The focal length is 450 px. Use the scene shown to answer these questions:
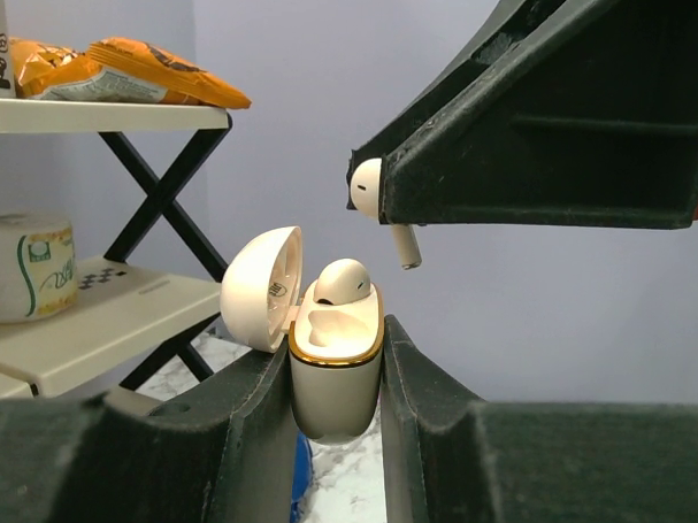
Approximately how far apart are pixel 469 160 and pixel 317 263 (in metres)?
0.714

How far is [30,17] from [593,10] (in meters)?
0.868

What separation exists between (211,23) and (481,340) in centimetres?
69.6

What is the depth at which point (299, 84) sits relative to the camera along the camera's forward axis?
73.3 centimetres

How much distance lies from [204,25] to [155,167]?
25.6 cm

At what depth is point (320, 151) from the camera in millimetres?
750

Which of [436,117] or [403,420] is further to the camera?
[436,117]

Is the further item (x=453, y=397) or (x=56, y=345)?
(x=56, y=345)

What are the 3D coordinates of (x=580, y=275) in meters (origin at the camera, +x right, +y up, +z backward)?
(0.336, -0.020, -0.642)

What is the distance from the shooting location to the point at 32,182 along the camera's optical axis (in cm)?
60.3

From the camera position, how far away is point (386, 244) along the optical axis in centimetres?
74.6

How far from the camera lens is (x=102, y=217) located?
0.701m

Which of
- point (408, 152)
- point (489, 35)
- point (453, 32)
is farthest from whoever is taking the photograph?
point (453, 32)

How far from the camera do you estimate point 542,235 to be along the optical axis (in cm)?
64.9

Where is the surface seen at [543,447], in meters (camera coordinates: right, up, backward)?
(0.014, -0.013, -0.031)

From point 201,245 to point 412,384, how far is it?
1.703 ft

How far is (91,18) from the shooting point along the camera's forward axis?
737 mm

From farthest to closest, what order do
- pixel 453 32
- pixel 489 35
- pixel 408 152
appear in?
pixel 453 32
pixel 489 35
pixel 408 152

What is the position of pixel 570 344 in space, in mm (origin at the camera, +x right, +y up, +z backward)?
(337, -126, -671)

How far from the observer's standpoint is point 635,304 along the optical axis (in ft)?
2.045

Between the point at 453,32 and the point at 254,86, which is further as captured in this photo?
the point at 254,86

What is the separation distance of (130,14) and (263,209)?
386mm

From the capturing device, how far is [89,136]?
2.196 feet
